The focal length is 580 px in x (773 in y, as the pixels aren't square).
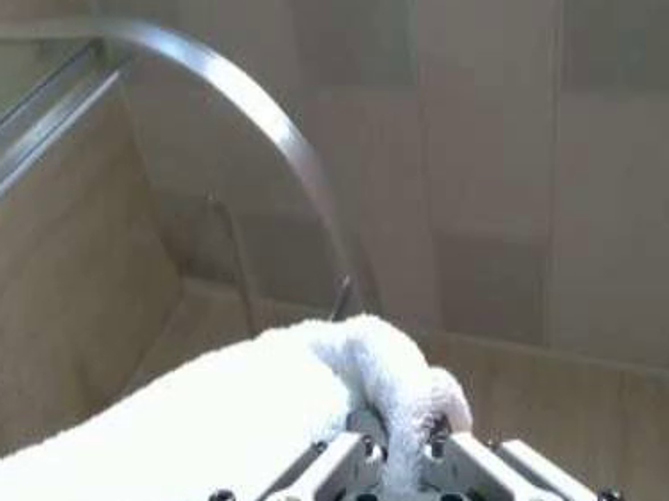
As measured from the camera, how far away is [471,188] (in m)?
1.475

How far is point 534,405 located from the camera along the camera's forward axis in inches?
61.95

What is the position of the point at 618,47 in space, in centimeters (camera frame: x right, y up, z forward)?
(60.0, 32.2, 119.0)

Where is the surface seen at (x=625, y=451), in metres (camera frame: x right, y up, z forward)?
(0.741, -0.384, 1.443)

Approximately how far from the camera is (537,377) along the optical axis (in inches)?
63.92

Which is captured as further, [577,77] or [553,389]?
[553,389]

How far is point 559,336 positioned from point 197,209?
1.014 meters

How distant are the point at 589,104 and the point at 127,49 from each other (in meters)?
0.982

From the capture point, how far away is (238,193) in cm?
177.5

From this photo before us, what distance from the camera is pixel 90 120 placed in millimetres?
1651

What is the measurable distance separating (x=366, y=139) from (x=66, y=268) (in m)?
0.867

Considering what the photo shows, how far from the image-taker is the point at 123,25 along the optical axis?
1159 mm

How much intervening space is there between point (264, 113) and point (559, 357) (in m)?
1.034

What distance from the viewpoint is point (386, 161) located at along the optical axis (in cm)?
153.1

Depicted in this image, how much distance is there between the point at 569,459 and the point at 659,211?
512mm

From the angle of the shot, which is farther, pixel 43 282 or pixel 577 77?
pixel 43 282

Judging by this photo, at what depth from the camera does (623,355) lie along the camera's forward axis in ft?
5.107

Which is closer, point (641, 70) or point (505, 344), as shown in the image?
point (641, 70)

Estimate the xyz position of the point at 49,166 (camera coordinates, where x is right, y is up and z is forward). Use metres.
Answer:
(-0.736, 0.164, 1.549)

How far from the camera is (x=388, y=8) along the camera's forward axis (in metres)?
1.326

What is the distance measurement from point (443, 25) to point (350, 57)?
0.240 m
